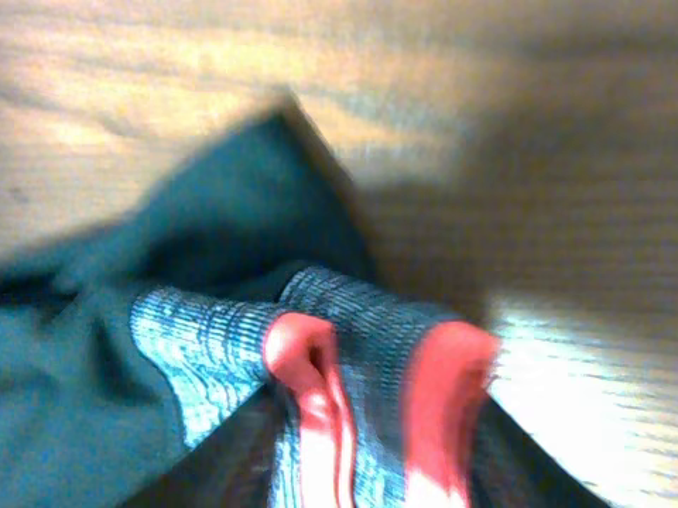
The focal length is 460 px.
Estimate depth: the spot at column 558, row 422. Give it in mm. Digits only.

116

depth check: the spot at column 476, row 206 vs the spot at column 167, row 253, which is farther

spot at column 167, row 253

how far away is the spot at column 157, row 191 from the camera in this shot
Give it in mm. Digits only.

151

does the spot at column 503, row 299 sit further than 200 mm away from the lens

No.

